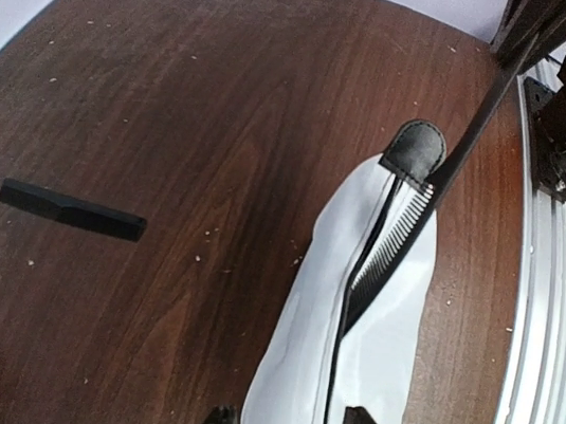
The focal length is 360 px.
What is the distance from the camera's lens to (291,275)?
0.874ft

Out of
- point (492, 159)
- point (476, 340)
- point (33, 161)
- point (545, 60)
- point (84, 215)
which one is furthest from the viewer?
point (545, 60)

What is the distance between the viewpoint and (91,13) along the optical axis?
0.403 meters

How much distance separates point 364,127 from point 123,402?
12.48 inches

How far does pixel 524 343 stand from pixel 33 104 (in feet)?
1.831

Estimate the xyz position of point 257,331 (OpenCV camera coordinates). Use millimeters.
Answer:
(-18, 85, 245)

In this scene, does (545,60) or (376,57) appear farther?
(545,60)

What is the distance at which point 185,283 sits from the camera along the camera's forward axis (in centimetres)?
25.7

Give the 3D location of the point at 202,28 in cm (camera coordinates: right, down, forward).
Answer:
(-9.7, -22.5, 38.9)

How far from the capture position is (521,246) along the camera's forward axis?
29.4 centimetres

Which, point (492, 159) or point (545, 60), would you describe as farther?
point (545, 60)

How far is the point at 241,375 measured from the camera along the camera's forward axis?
230mm

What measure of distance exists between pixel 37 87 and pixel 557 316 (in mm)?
612

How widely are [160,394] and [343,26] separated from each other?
0.442 m

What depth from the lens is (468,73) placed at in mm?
397

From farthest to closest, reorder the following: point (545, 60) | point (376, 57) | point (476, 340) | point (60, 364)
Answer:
point (545, 60) > point (376, 57) > point (476, 340) > point (60, 364)

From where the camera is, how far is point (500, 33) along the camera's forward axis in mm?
119

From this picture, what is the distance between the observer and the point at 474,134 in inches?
5.04

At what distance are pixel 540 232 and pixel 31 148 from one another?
0.530m

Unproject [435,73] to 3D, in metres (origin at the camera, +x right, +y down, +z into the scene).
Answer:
(0.184, -0.171, 0.387)

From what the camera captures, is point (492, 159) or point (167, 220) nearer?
point (167, 220)

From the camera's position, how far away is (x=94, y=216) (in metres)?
0.274

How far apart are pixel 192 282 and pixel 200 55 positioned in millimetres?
252
